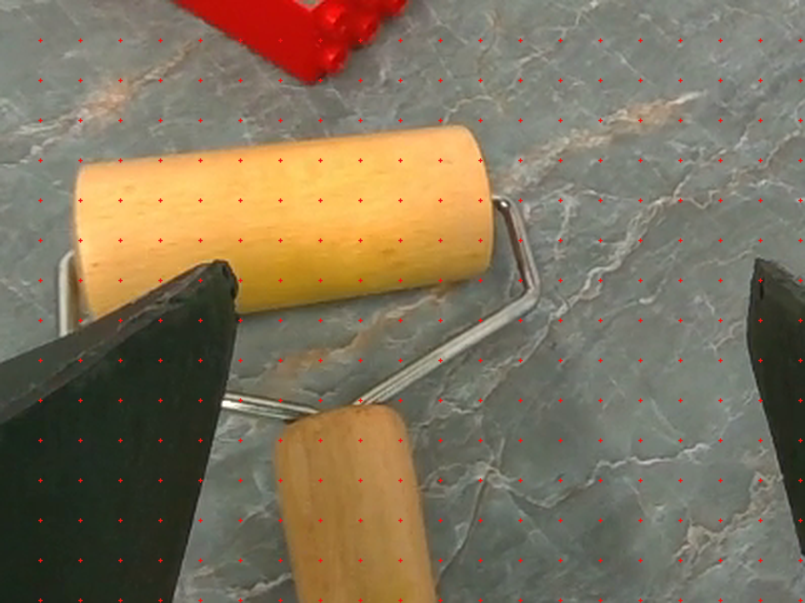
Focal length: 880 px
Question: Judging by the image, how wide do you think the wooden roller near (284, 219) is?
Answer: around 3.8 cm

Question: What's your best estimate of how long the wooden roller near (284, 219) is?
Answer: around 9.4 cm

